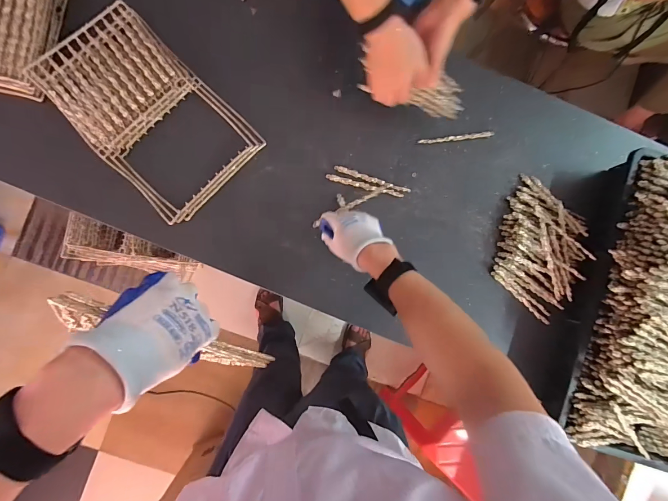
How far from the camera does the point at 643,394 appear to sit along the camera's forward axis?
0.584m

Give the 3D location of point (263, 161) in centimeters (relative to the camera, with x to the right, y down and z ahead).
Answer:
(-13.9, -17.6, 64.9)

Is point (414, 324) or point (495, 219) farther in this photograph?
point (495, 219)

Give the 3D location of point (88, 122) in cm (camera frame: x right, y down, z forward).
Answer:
(-44.6, -23.3, 59.5)

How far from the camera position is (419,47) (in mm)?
523

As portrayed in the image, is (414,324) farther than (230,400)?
No

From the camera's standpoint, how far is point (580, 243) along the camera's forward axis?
2.199 feet

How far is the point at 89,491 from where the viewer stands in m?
1.294

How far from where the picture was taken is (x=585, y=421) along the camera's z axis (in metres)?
0.592

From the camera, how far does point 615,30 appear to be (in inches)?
35.56

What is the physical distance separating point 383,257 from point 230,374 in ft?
2.613

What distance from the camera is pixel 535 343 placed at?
0.682 metres

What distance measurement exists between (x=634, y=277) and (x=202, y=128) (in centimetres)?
82.8

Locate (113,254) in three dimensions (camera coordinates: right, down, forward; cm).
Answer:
(-72.2, 1.2, 107.2)

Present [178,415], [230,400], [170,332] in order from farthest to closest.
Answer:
1. [178,415]
2. [230,400]
3. [170,332]

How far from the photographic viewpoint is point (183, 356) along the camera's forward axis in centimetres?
29.2

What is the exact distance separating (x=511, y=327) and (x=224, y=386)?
838 mm

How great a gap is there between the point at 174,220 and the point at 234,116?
23.4cm

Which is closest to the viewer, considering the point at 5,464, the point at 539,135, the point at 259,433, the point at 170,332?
the point at 5,464

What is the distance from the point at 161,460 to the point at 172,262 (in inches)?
29.79

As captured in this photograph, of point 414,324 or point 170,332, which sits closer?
point 170,332

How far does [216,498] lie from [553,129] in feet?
2.724

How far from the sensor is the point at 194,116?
0.630m
